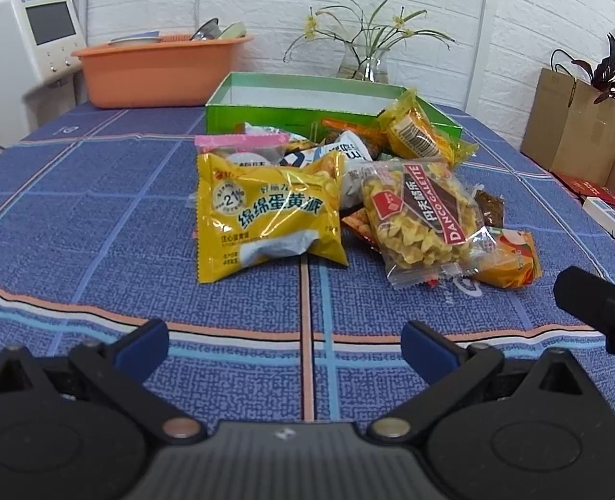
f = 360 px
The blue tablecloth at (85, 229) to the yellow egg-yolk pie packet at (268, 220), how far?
That's roughly 16.4 cm.
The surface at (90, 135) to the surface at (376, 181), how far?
That's roughly 42.9 cm.
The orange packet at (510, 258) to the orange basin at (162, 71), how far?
That's roughly 55.4 cm.
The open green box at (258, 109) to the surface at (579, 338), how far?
That's roughly 35.5 cm.
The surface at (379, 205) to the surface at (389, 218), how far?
That's roughly 1.2 cm.
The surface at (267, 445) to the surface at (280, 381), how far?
That's roughly 13.0 cm.
